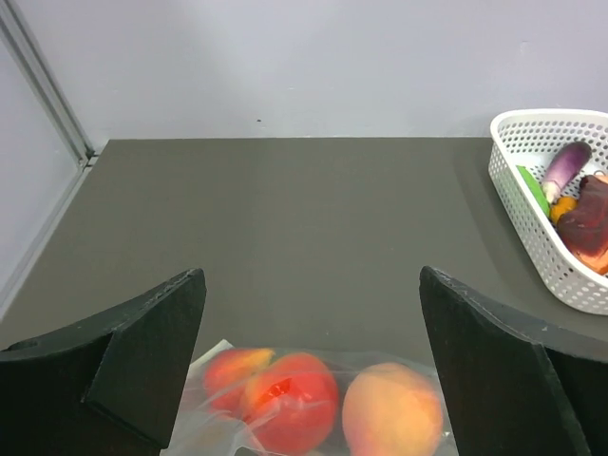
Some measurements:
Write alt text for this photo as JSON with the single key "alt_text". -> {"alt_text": "A robot gripper's view of a dark grey surface, with red and orange produce-like items in clear plastic at the bottom and a white basket of colourful food-like items at the right."}
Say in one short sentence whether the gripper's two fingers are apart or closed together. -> The gripper's two fingers are apart.
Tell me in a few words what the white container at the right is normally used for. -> Holding and storing items
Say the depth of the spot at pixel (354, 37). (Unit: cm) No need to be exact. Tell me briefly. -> Measured from the camera, the spot at pixel (354, 37) is 57 cm away.
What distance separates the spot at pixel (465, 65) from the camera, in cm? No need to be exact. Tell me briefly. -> In this image, the depth of the spot at pixel (465, 65) is roughly 60 cm.
